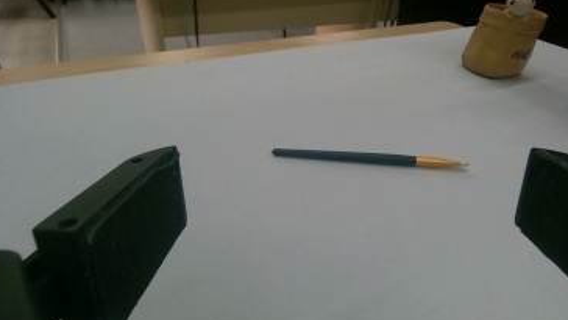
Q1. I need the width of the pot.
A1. 76 mm

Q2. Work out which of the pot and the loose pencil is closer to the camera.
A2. the loose pencil

